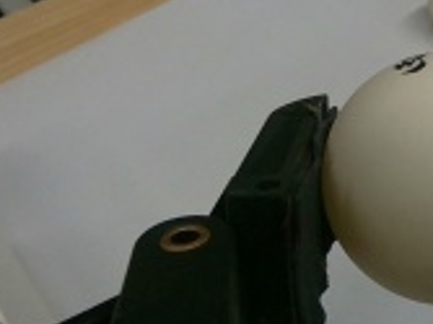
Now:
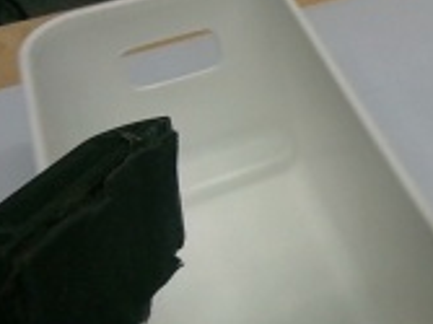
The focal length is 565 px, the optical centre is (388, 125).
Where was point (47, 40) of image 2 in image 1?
out of view
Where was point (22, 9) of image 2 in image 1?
out of view
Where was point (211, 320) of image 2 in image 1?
out of view
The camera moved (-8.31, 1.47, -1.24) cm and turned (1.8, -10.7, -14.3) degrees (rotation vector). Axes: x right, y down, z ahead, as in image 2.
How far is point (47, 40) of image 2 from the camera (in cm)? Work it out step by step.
Match in image 1: out of view, so can't triangulate
Estimated depth ~ 21.0 cm
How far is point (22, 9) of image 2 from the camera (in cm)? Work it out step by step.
Match in image 1: out of view, so can't triangulate
Estimated depth ~ 145.1 cm
